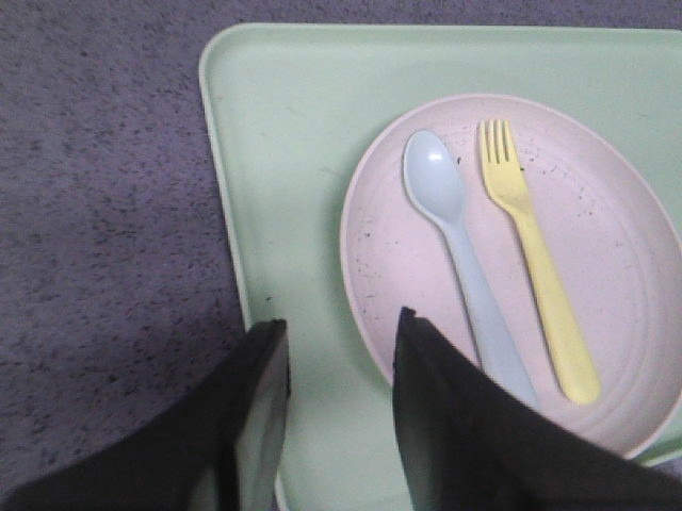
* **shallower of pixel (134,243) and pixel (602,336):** Pixel (134,243).
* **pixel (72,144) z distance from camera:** 10 in.
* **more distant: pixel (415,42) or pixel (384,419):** Pixel (415,42).
